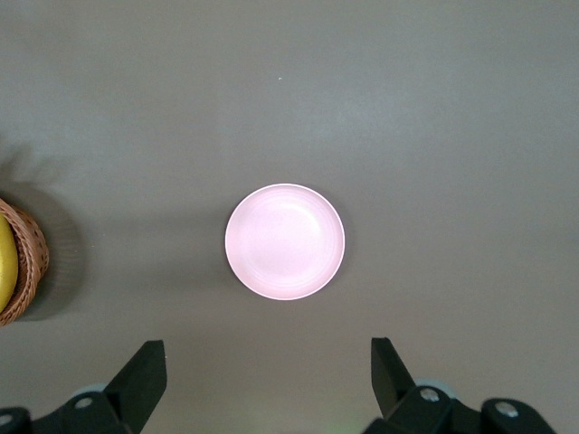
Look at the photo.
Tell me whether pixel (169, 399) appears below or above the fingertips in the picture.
below
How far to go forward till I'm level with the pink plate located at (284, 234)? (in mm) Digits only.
427
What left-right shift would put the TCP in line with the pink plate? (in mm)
right by 3
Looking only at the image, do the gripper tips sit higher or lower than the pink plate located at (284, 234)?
lower
